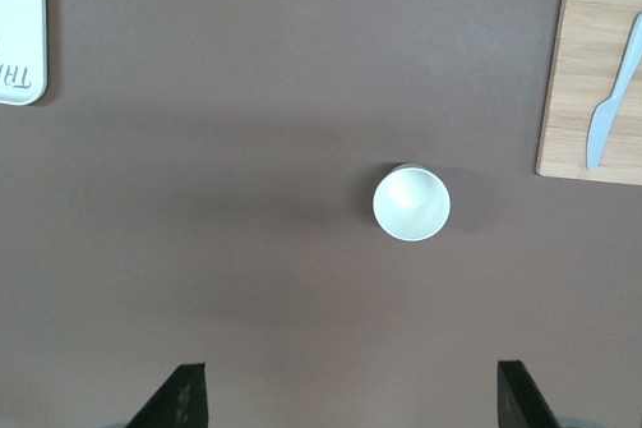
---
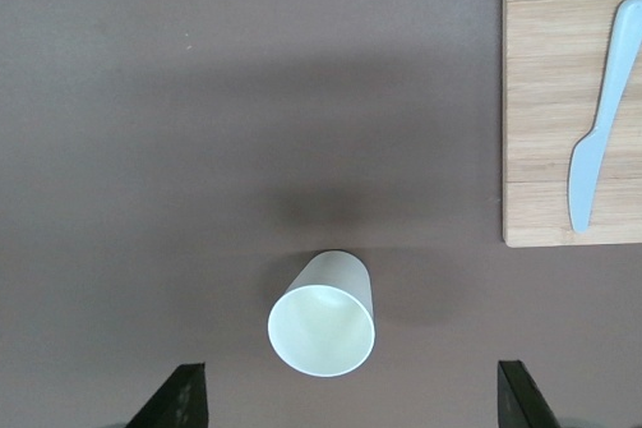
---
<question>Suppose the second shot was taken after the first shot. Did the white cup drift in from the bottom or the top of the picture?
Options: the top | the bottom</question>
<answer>the top</answer>
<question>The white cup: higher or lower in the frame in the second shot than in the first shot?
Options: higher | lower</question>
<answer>lower</answer>
